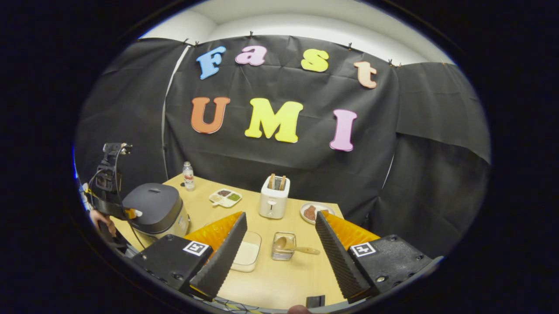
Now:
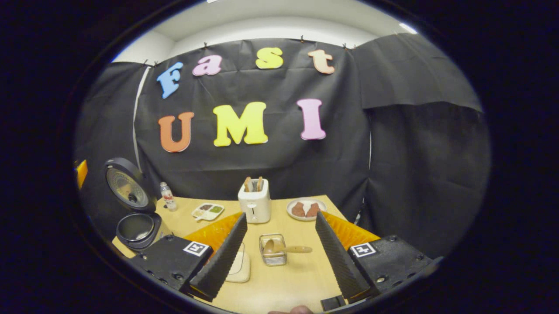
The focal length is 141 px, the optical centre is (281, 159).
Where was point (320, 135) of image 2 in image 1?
[347, 147]
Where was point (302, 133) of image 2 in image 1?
[331, 142]
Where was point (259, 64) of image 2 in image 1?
[304, 65]
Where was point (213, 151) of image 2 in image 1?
[242, 140]
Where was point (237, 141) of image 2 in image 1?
[268, 136]
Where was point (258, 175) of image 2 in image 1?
[281, 173]
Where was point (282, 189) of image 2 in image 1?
[300, 190]
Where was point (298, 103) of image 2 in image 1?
[335, 112]
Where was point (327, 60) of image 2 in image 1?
[371, 74]
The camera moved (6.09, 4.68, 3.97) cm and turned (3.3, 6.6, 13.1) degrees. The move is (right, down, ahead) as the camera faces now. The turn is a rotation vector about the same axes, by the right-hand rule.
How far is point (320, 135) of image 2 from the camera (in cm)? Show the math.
In image 1: (347, 147)
Lens distortion: too large to triangulate
Depth: about 86.9 cm
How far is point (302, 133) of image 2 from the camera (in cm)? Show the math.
In image 1: (331, 142)
Lens distortion: small
With the camera's turn undone = (331, 142) rotated by (-3.3, -6.6, -13.1) degrees = (309, 142)
Shift in y = 142 - 133 = 9 px, too small to triangulate
Depth: about 86.1 cm
